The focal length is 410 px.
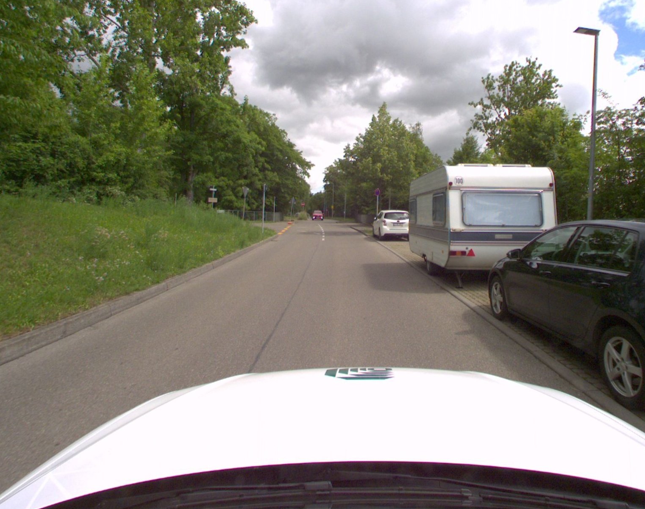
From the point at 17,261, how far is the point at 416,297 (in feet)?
22.1

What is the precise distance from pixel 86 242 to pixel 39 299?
135 inches

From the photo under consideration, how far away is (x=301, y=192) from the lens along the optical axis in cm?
5114

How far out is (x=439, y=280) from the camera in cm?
894

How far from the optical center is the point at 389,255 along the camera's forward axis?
14349 millimetres

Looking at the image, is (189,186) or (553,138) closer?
(553,138)

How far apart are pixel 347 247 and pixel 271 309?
38.5ft

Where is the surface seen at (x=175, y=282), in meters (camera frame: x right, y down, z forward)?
(-3.05, 0.54, 8.99)

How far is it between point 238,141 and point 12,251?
65.4ft

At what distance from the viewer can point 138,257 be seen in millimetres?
9426

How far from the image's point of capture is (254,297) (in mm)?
7810

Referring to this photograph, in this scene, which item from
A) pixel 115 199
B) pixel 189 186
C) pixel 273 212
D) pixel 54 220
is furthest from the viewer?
pixel 273 212

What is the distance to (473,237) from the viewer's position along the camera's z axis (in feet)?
25.2

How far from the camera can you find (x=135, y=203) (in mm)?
16583

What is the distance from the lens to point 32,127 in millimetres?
8569

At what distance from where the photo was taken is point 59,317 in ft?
18.5

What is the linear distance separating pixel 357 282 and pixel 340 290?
107 centimetres

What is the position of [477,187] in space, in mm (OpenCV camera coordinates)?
(3033, -1293, 7706)

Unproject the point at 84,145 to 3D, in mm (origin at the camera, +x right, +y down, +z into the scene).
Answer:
(-8820, -4084, 15743)

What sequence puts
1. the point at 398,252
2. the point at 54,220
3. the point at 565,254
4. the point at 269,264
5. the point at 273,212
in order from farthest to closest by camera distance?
1. the point at 273,212
2. the point at 398,252
3. the point at 269,264
4. the point at 54,220
5. the point at 565,254

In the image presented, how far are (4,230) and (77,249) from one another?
1.24 metres

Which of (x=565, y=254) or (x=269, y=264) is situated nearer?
(x=565, y=254)
